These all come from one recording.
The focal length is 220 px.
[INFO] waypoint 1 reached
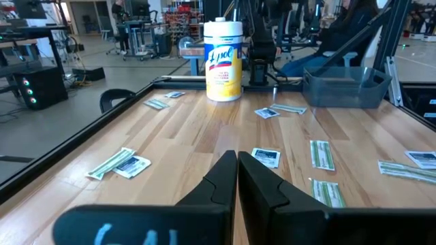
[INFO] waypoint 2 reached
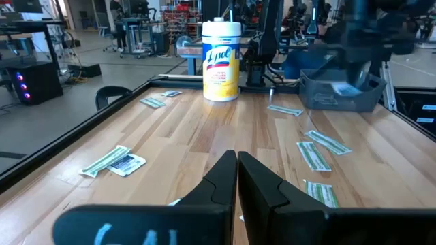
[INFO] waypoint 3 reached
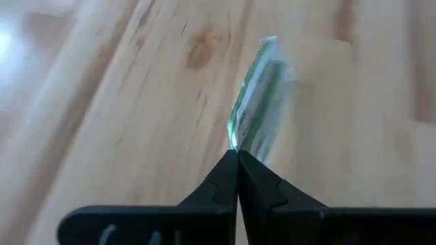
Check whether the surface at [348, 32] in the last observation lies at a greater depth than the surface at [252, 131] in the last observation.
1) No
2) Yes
2
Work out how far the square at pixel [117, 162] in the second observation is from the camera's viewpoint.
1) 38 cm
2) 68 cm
1
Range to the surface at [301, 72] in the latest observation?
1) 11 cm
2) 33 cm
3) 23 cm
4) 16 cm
4
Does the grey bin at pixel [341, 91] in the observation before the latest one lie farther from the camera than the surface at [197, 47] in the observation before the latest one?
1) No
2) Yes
1
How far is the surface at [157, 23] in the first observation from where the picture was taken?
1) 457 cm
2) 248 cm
1
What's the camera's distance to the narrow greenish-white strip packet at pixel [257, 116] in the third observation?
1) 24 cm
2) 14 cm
2
